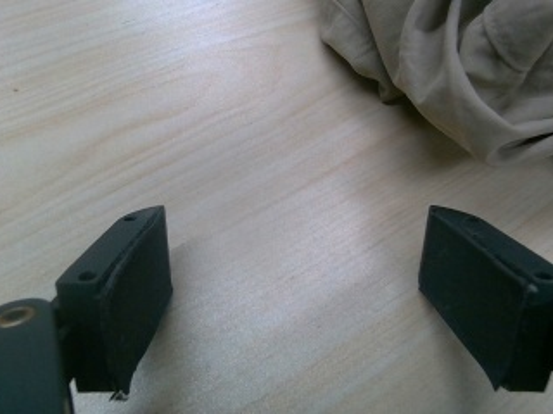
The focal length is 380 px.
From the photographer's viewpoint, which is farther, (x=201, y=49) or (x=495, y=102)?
(x=201, y=49)

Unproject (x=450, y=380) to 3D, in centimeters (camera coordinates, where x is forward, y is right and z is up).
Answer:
(10.0, 4.5, -4.5)

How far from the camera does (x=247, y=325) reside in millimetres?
104

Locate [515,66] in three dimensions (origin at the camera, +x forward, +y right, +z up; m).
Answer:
(0.104, 0.065, 0.038)

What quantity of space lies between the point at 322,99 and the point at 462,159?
0.056 metres

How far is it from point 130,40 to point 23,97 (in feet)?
0.161

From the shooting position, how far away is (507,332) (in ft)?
0.228

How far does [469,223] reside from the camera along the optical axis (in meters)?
0.085

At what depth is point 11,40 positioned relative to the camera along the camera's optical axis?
0.509 feet

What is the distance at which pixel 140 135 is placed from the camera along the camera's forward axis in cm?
13.3

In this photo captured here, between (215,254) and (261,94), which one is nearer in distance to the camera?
(215,254)

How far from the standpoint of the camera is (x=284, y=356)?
100mm

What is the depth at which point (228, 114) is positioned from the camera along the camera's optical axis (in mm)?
140

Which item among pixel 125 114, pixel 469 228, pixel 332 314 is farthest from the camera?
pixel 125 114

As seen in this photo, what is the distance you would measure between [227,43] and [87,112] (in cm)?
6.5

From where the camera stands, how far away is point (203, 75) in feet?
0.492

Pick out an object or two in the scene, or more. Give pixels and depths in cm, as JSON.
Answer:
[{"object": "cloth", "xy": [498, 69], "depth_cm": 10.7}]
